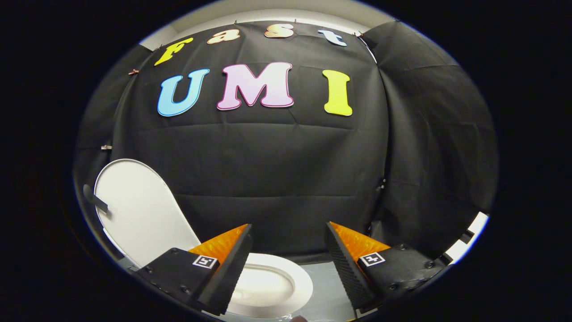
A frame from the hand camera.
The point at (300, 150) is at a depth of 0.642 m.
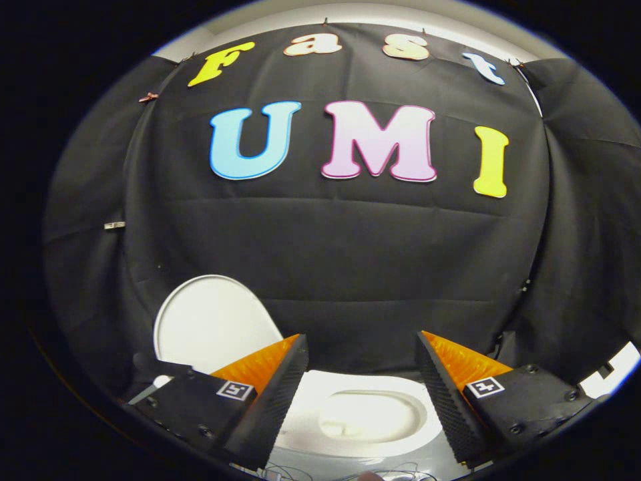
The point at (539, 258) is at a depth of 0.584 m.
